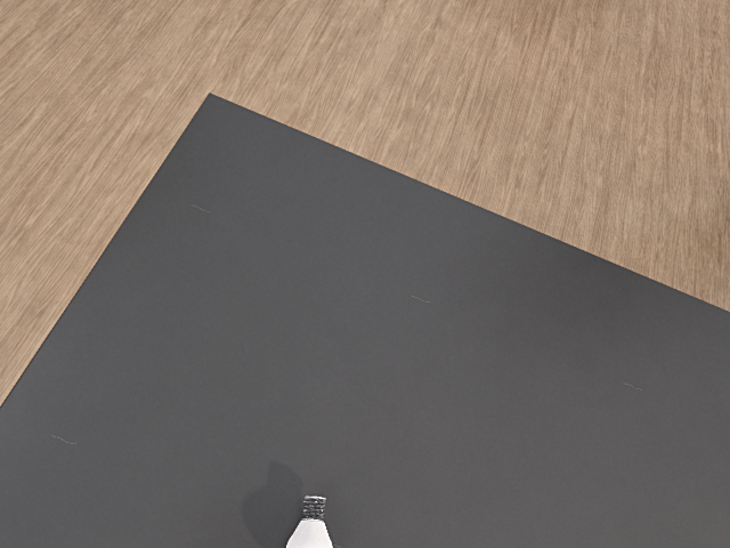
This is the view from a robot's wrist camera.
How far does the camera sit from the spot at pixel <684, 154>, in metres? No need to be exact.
1.9
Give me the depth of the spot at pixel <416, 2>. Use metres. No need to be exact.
2.0
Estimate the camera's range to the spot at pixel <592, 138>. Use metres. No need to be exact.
1.9
